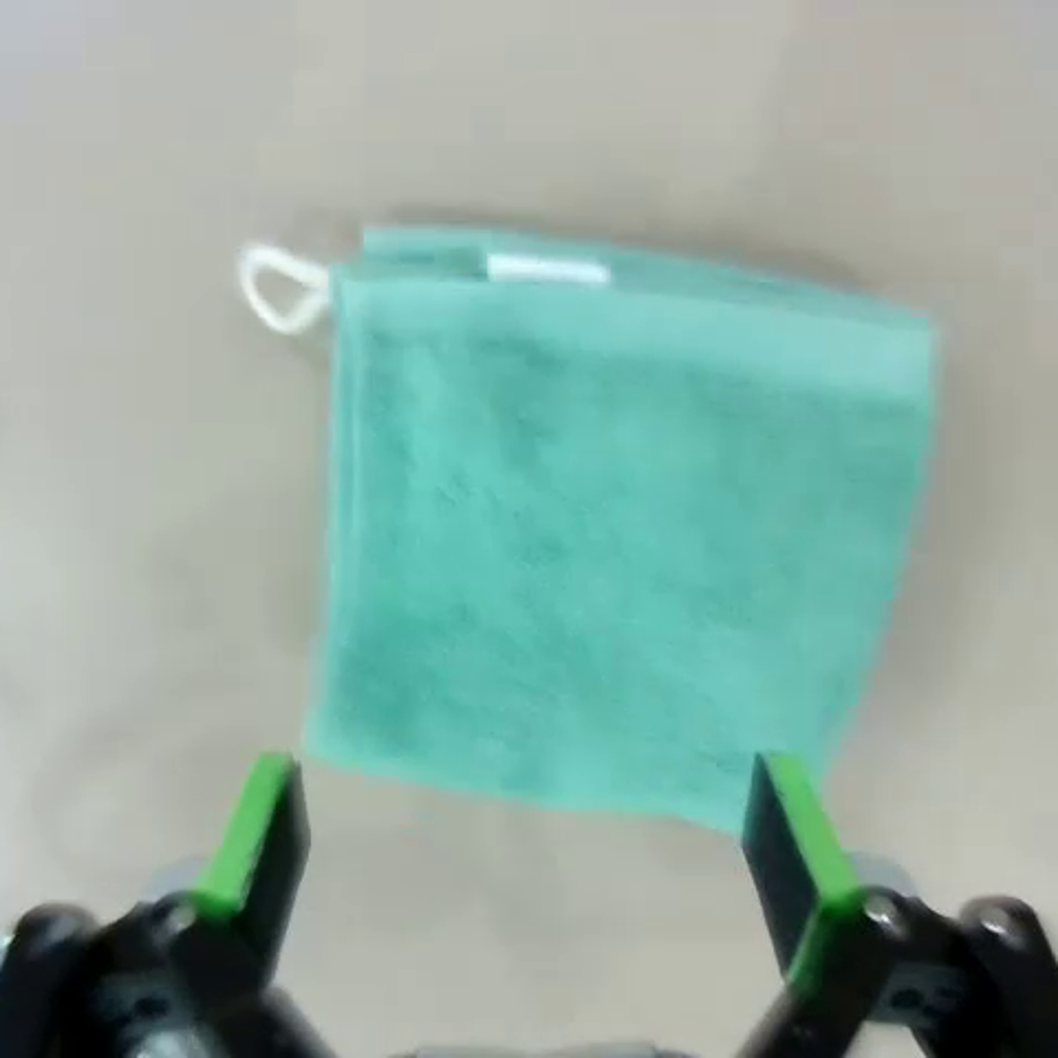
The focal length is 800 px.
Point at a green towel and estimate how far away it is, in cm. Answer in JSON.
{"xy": [618, 549], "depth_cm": 24.4}
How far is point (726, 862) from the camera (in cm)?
28.6
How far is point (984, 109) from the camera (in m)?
0.186
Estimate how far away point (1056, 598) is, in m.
0.227
